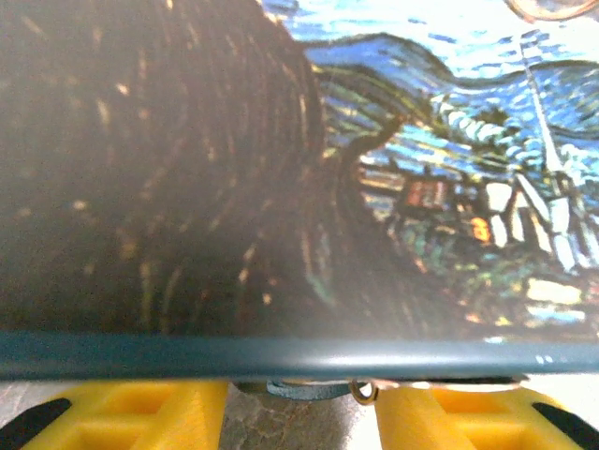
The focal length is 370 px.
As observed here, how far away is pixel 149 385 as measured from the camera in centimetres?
7.1

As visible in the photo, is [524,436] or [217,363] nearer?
[217,363]

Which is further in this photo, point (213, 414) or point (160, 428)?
point (213, 414)

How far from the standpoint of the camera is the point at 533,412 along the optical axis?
0.06 m

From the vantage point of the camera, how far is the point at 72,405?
6.3cm

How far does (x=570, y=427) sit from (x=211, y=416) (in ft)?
0.21

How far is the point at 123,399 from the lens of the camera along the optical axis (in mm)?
69

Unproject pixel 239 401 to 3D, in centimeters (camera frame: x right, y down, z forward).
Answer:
(-1.4, 4.6, 9.5)

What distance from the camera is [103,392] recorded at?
0.220ft

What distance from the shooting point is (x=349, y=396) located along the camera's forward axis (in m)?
0.10

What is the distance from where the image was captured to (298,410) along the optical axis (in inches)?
3.91

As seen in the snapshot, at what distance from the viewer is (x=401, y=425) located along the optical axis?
70 mm

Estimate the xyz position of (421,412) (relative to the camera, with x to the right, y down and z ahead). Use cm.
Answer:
(2.1, 3.1, 6.1)

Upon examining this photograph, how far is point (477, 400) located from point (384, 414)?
21mm

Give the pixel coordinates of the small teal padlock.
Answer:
(292, 387)

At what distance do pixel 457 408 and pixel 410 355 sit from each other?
0.05m

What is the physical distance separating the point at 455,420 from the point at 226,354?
0.04 meters

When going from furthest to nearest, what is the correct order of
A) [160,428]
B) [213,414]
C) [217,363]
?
[213,414], [160,428], [217,363]
